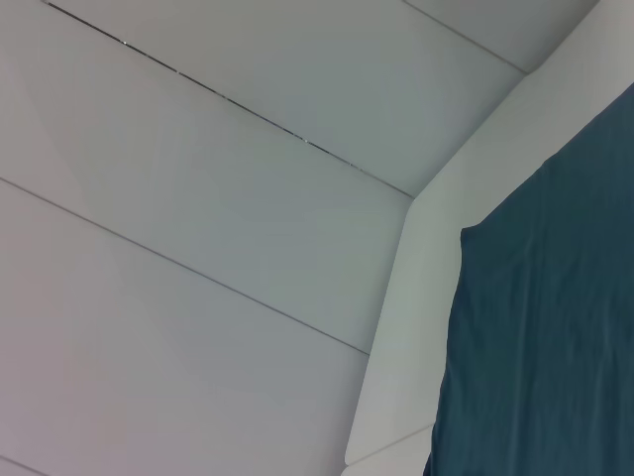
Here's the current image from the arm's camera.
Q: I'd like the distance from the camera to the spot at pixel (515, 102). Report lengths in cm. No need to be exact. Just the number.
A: 98
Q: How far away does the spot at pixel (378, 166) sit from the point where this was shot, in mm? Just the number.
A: 1218
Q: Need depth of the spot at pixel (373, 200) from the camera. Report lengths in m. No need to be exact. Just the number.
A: 1.23
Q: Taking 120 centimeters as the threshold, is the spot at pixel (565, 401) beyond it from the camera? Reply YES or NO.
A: NO.
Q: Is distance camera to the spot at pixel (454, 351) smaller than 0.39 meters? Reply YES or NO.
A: NO.
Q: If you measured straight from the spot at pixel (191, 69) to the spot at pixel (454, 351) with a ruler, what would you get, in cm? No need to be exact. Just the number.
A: 72
